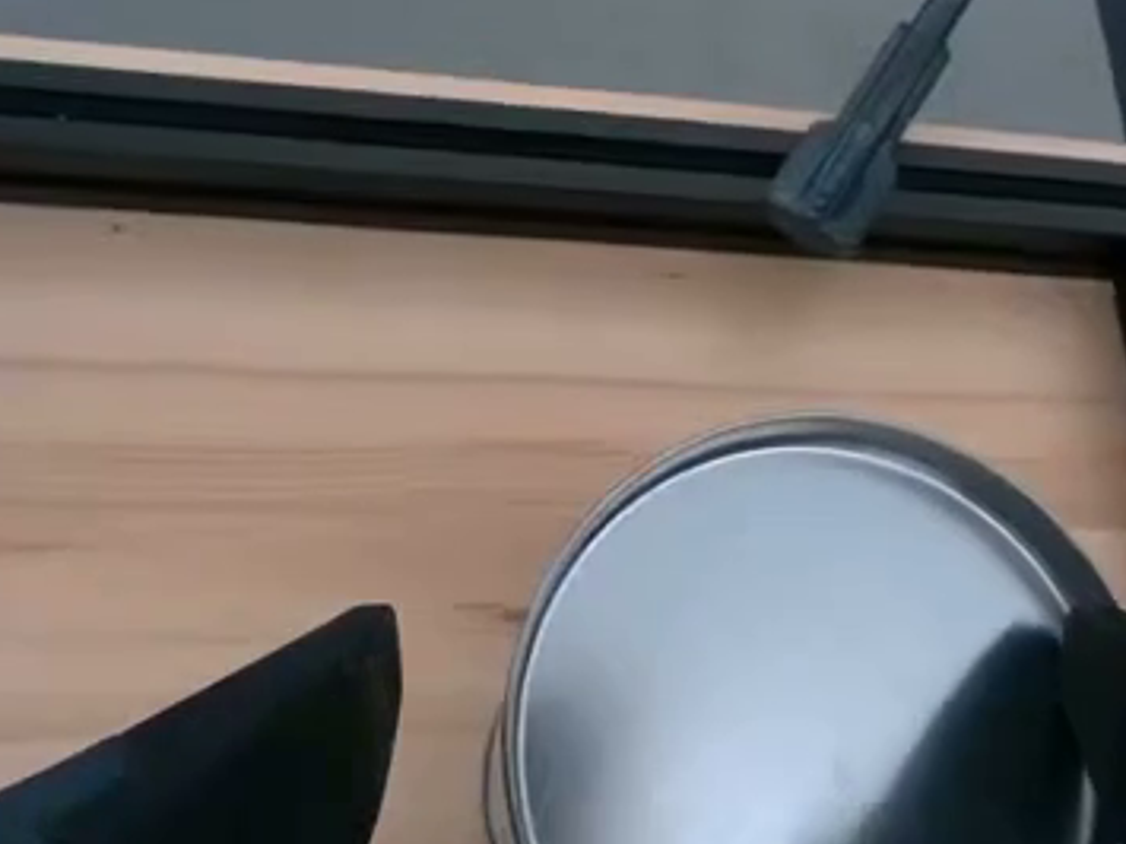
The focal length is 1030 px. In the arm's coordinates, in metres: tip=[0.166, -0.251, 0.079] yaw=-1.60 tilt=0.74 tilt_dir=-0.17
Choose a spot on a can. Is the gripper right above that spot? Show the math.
Can: pixel (800, 721)
Where the gripper would land: (742, 646)
Error right in the picture: about 0.006 m
Error up in the picture: about -0.008 m
Picture right, in the arm's axes = (cos(yaw), sin(yaw)) = (cos(-1.60), sin(-1.60)) = (-0.029, -1.000)
Picture up, in the arm's axes = (-sin(yaw), cos(yaw)) = (1.000, -0.029)
Move = error right * picture right + error up * picture up = 0.006 * (-0.029, -1.000) + (-0.008) * (1.000, -0.029) = (-0.008, -0.006) m
Goal = tip + move = (0.166, -0.251) + (-0.008, -0.006) = (0.158, -0.257) m
Distance to move = sqrt((-0.008)^2 + (-0.006)^2) = 0.010 m
Lined up (within 0.02 m)? 0.010 < 0.02, so yes
